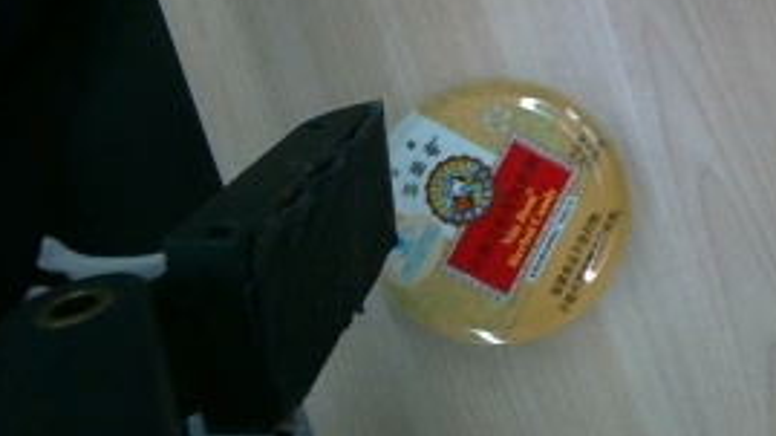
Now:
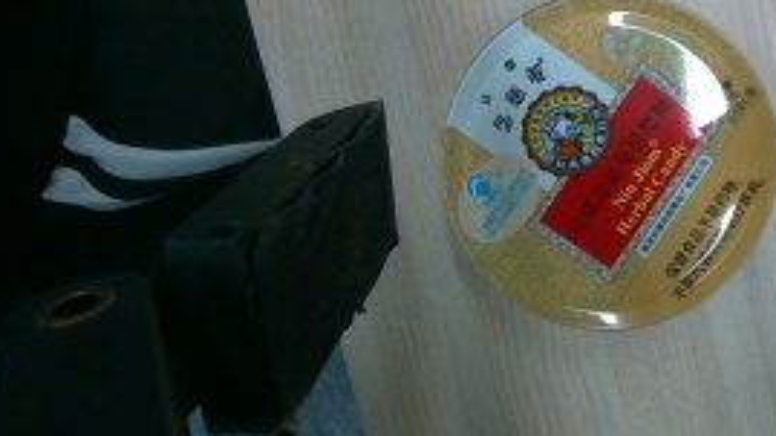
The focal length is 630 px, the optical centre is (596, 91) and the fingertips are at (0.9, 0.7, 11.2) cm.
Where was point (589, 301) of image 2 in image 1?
[493, 323]
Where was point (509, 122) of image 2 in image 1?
[414, 189]
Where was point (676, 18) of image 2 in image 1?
[536, 94]
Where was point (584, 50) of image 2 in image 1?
[467, 126]
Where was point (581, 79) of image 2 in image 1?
[467, 149]
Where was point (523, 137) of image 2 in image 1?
[427, 199]
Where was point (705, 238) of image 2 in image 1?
[579, 261]
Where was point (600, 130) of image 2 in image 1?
[486, 186]
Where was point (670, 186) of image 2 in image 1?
[546, 223]
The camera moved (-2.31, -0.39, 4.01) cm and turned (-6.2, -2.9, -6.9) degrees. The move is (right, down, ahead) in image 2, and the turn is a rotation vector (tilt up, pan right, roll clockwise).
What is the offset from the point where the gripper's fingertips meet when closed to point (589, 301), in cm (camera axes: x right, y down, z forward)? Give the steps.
Same point in image 1: (493, 323)
Lens distortion: small
Without the rotation = (493, 323) rotated by (6.2, 2.9, 6.9) degrees = (506, 236)
Shift in x = 506 - 589 = -83 px
Pixels from centre = 506 - 596 = -90 px
Depth = (focal length * move right - pixels from centre * move ahead) / shift = (630 * (-2.31) - (-90) * 4.01) / (-83) = (-1455.3 - (-360.9)) / (-83) = -1094.4 / (-83) = 13.2 cm
Right of the camera = (x - centre x) * depth / focal length = (589 - 596) * 13.2 / 630 = -0.1 cm
Down from the camera = (y - centre y) * depth / focal length = (301 - 91) * 13.2 / 630 = 4.4 cm
Offset = (right, down, depth) - fingertips = (-0.1, 4.4, 13.2) - (0.9, 0.7, 11.2) = (-1.0, 3.7, 2.0) cm
Is that point where the fingertips would close? no
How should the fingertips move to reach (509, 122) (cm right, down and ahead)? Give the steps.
Same point in image 1: (414, 189)
Lens distortion: small
Without the rotation = (414, 189) rotated by (6.2, 2.9, 6.9) degrees = (443, 99)
Shift in x = 443 - 509 = -66 px
Pixels from centre = 443 - 596 = -153 px
Depth = (focal length * move right - pixels from centre * move ahead) / shift = (630 * (-2.31) - (-153) * 4.01) / (-66) = (-1455.3 - (-613.53)) / (-66) = -841.77 / (-66) = 12.8 cm
Right of the camera = (x - centre x) * depth / focal length = (509 - 596) * 12.8 / 630 = -1.8 cm
Down from the camera = (y - centre y) * depth / focal length = (122 - 91) * 12.8 / 630 = 0.6 cm
Offset = (right, down, depth) - fingertips = (-1.8, 0.6, 12.8) - (0.9, 0.7, 11.2) = (-2.7, -0.1, 1.6) cm
Is that point where the fingertips would close? no
